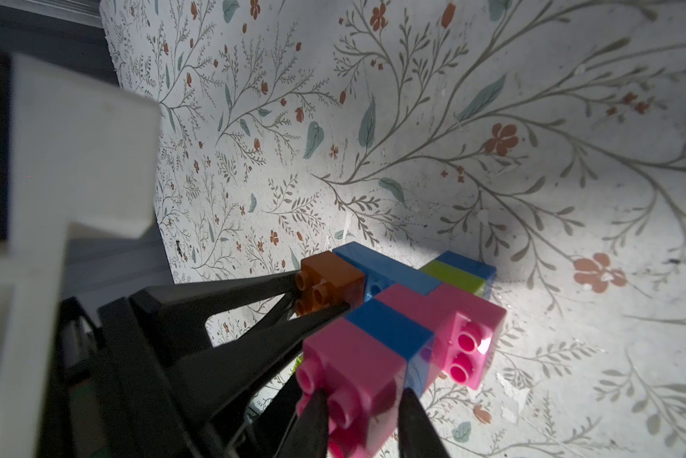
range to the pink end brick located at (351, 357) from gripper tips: 1.7 centimeters
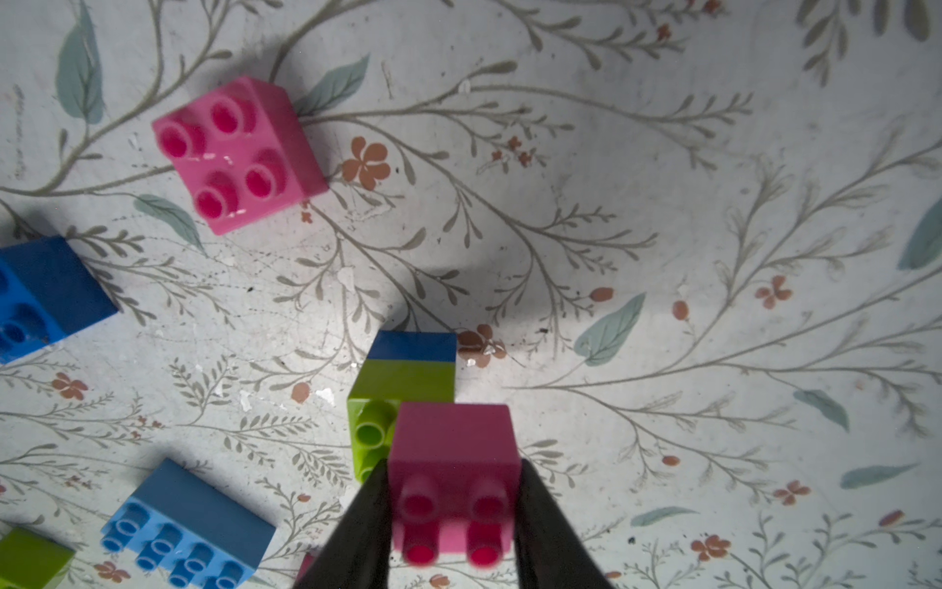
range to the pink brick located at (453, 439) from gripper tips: 1.9 centimeters
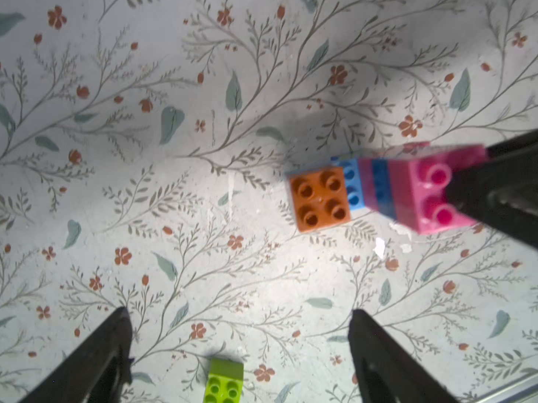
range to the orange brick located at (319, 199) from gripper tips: 7.7 centimeters
